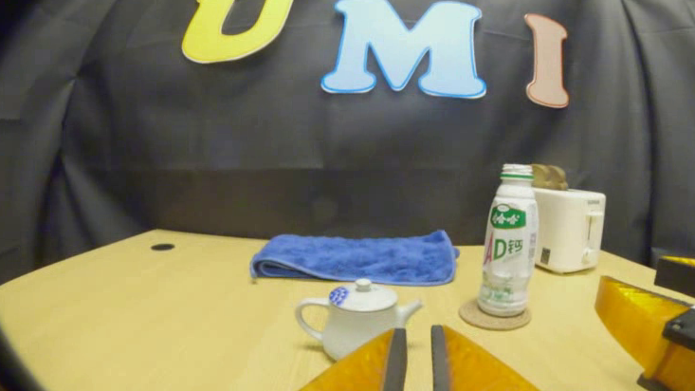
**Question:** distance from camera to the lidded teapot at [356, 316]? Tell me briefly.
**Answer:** It's 237 millimetres away.

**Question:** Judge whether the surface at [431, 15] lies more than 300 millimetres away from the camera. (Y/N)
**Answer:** Y

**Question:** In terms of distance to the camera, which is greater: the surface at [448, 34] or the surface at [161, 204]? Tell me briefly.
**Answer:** The surface at [161, 204] is deeper.

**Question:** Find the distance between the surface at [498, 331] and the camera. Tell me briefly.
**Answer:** Roughly 280 millimetres.

